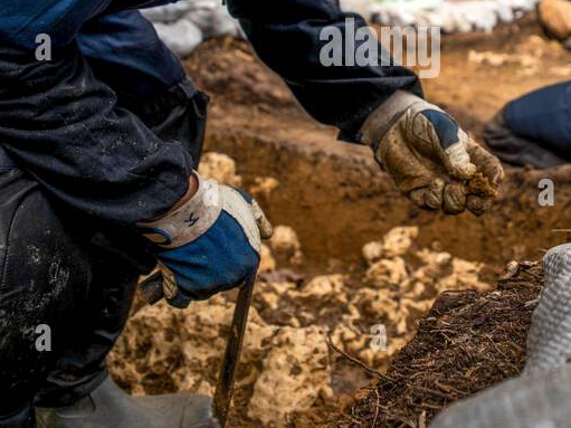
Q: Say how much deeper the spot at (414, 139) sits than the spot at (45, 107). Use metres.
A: about 0.34 m
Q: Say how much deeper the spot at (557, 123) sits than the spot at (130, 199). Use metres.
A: about 1.18 m
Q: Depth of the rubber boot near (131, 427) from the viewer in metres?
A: about 1.23 m
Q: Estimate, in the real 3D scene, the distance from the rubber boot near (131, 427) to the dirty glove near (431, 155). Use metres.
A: about 0.46 m
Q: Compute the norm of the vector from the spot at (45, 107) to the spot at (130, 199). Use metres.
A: about 0.11 m
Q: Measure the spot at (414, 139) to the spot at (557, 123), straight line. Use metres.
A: about 0.95 m
